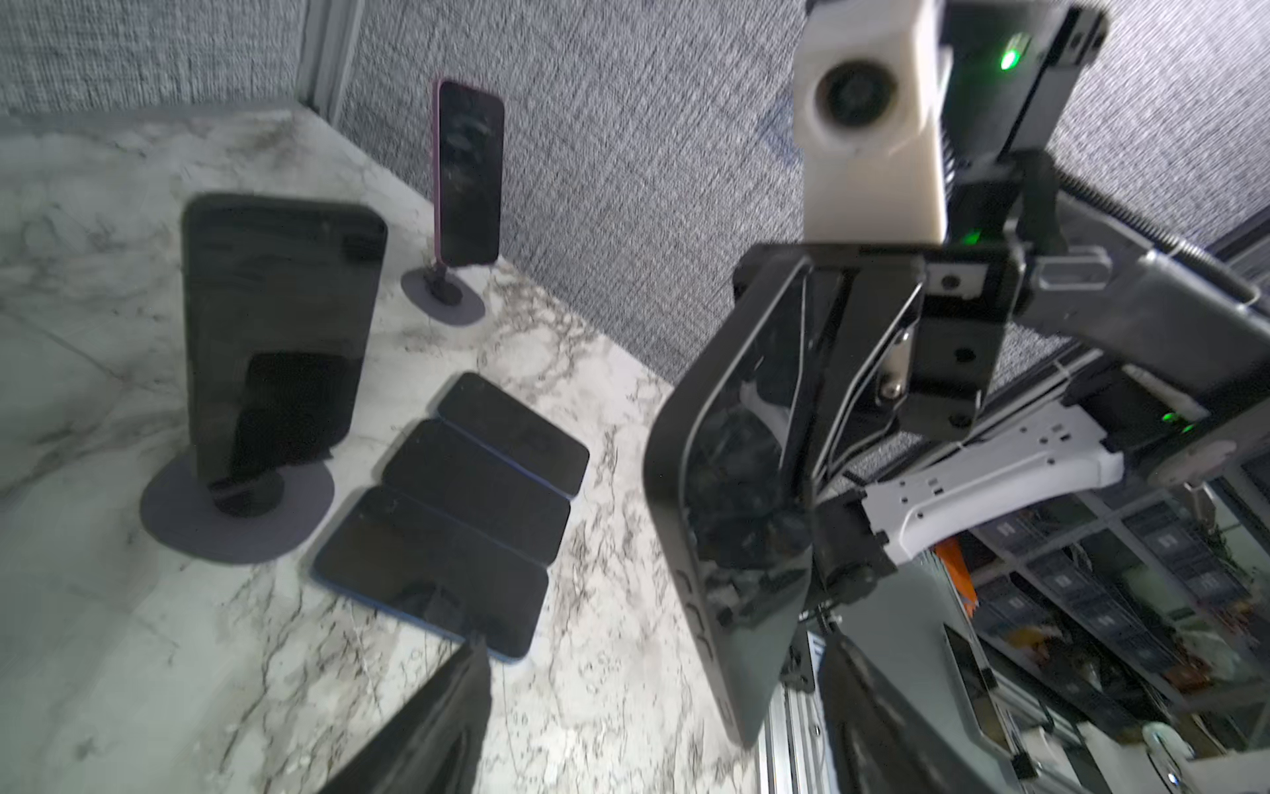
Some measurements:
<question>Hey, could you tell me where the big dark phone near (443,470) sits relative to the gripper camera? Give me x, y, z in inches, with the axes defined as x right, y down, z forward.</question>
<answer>(-6.6, 1.8, 13.9)</answer>
